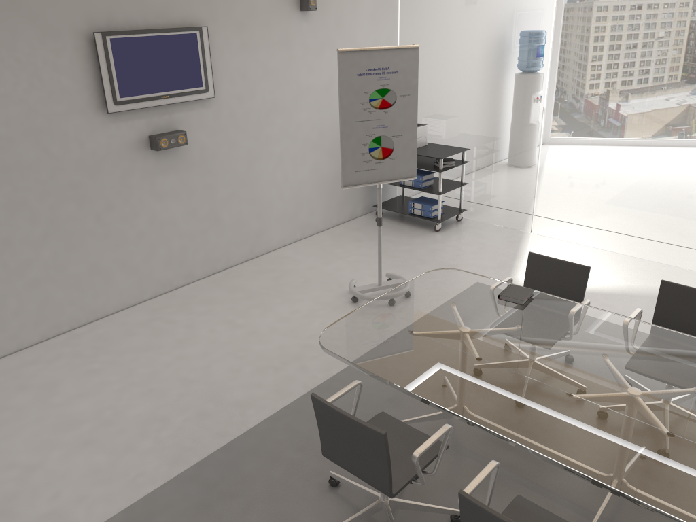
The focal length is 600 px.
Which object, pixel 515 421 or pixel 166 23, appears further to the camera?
pixel 166 23

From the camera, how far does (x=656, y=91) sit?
5.41m

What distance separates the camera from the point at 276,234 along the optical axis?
6388 mm

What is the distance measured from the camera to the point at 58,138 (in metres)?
4.47

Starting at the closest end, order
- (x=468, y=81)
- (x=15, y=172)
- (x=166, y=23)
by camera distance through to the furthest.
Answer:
1. (x=15, y=172)
2. (x=166, y=23)
3. (x=468, y=81)

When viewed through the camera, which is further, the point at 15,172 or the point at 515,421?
the point at 15,172

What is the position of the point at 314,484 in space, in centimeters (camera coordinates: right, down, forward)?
(-18, 121, 326)

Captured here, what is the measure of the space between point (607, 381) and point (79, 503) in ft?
9.05

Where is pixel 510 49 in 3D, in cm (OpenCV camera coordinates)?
(167, -217, 620)

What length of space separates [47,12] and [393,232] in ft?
12.9

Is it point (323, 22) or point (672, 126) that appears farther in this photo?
point (323, 22)

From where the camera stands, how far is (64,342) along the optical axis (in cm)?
474

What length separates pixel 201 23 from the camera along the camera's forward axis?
5.12 metres

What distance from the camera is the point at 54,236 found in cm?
462

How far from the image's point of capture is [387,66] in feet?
15.1

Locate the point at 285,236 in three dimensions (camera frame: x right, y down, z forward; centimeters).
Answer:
(-67, -26, 650)

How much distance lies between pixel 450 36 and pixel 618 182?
239cm

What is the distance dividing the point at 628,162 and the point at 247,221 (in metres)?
3.74

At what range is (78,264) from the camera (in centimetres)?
483

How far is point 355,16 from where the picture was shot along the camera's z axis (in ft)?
21.2

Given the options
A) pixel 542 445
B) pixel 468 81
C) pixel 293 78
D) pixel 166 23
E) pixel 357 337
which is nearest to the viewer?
pixel 542 445

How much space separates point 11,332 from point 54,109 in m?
1.70

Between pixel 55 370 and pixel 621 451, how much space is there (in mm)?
3767
